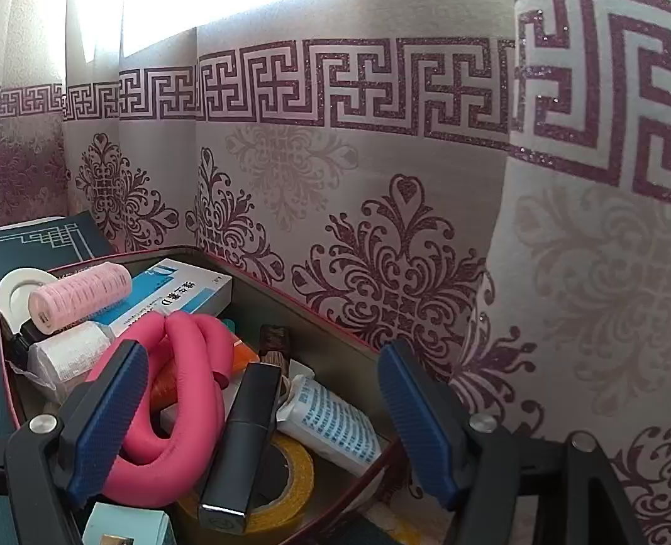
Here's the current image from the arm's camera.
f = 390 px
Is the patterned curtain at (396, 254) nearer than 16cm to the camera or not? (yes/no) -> no
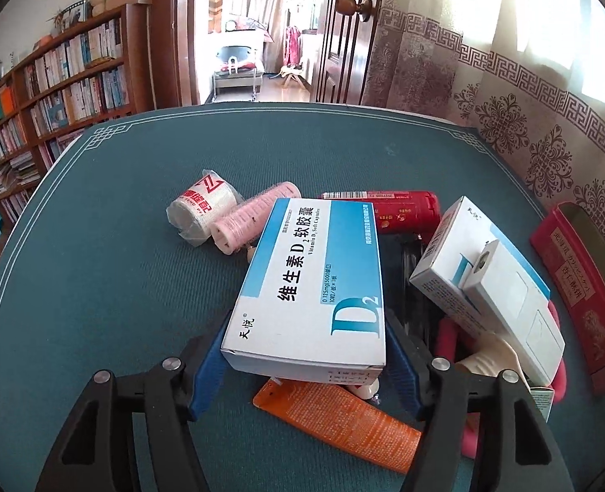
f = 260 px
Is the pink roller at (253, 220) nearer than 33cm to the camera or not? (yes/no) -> yes
